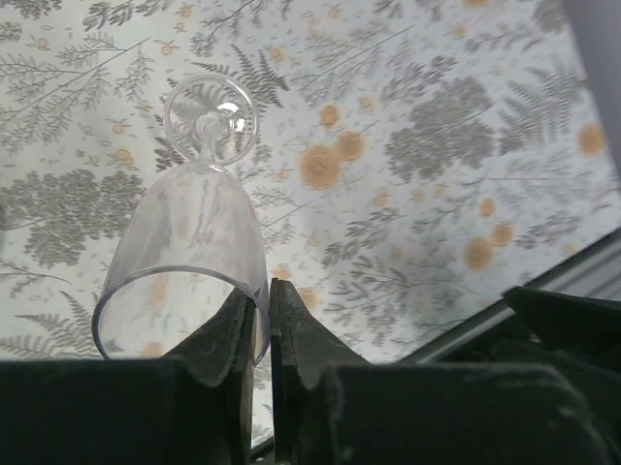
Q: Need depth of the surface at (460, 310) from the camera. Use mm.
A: 504
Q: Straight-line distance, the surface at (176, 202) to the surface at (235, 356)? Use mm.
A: 84
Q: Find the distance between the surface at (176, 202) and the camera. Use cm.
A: 14.8
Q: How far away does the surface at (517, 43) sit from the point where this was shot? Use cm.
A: 51.3
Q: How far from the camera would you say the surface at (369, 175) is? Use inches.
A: 18.0
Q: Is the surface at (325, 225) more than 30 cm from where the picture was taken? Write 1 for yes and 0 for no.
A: 1
